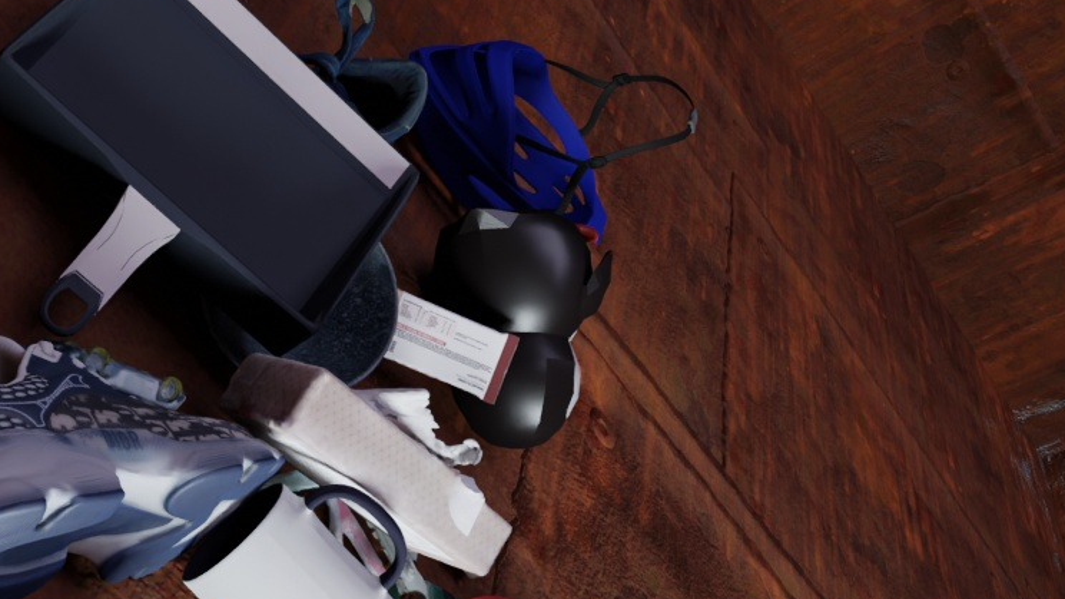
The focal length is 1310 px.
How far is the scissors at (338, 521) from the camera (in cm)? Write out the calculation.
Edge pixels: (286, 469), (391, 560)
True size parallel to the image plane ≈ 9.5 cm
Size in pixels = √((391 − 286)² + (560 − 469)²) = 139 px
Depth = focal length × true size ÷ size in pixels = 1310 × 9.5 ÷ 139 = 89.5 cm
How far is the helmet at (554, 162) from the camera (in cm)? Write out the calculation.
Edge pixels: (411, 55), (698, 122)
True size parallel to the image plane ≈ 26.1 cm
Size in pixels = √((698 − 411)² + (122 − 55)²) = 295 px
Depth = focal length × true size ÷ size in pixels = 1310 × 26.1 ÷ 295 = 115.9 cm
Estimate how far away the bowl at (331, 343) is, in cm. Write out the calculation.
Edge pixels: (213, 343), (397, 285)
True size parallel to the image plane ≈ 12.8 cm
Size in pixels = √((397 − 213)² + (343 − 285)²) = 193 px
Depth = focal length × true size ÷ size in pixels = 1310 × 12.8 ÷ 193 = 86.9 cm
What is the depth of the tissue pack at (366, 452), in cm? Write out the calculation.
Edge pixels: (239, 365), (499, 555)
True size parallel to the image plane ≈ 19.4 cm
Size in pixels = √((499 − 239)² + (555 − 365)²) = 322 px
Depth = focal length × true size ÷ size in pixels = 1310 × 19.4 ÷ 322 = 78.9 cm
